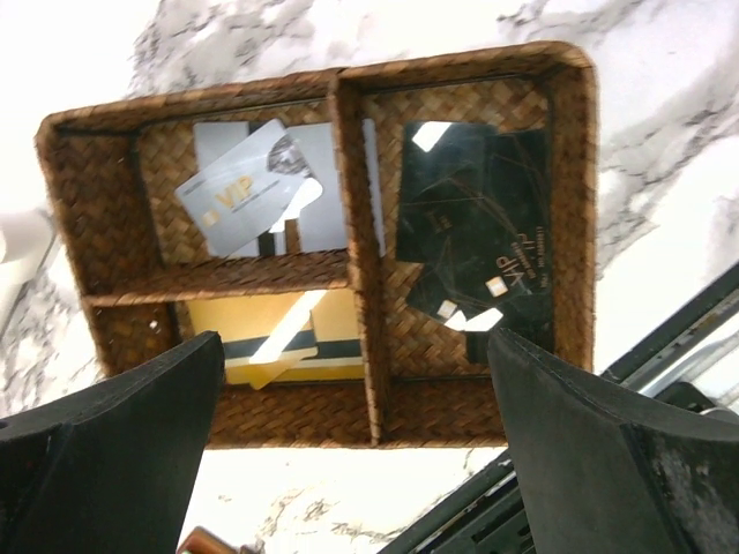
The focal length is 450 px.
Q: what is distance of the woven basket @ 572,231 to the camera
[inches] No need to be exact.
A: 9in
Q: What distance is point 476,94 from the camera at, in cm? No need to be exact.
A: 26cm
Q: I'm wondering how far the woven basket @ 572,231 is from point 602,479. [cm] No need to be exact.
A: 18cm
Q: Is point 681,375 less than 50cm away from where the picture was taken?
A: yes
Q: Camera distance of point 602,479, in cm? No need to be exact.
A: 7cm
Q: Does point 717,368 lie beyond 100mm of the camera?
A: yes
